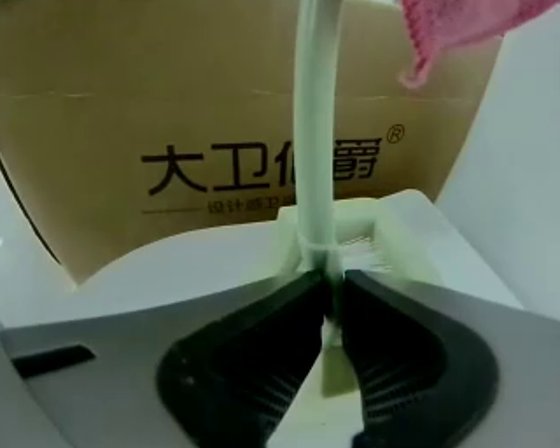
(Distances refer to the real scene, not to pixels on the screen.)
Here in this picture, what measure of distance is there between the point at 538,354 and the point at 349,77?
0.337m

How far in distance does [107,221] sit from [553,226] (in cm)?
57.7

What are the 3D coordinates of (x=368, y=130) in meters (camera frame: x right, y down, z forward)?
(0.132, -0.138, 0.363)

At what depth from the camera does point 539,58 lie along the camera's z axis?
139 mm

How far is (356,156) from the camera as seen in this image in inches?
15.62

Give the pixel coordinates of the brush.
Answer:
(321, 107)

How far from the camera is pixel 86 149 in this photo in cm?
31.3

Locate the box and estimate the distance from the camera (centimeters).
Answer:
[203, 144], 33.5 centimeters

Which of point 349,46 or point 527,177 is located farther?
point 349,46

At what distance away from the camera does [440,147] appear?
0.410 m

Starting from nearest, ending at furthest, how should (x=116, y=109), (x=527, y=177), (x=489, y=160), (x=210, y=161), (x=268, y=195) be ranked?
(x=527, y=177)
(x=489, y=160)
(x=116, y=109)
(x=210, y=161)
(x=268, y=195)

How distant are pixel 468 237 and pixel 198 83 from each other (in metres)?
0.385

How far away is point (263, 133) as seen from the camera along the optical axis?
0.338 metres

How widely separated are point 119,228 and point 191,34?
0.322 metres

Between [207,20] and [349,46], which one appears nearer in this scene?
[207,20]

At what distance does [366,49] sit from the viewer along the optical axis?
265 millimetres

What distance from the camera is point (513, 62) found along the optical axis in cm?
16.8

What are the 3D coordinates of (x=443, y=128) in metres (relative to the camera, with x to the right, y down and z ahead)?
(0.283, -0.154, 0.379)

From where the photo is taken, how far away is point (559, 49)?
0.117m
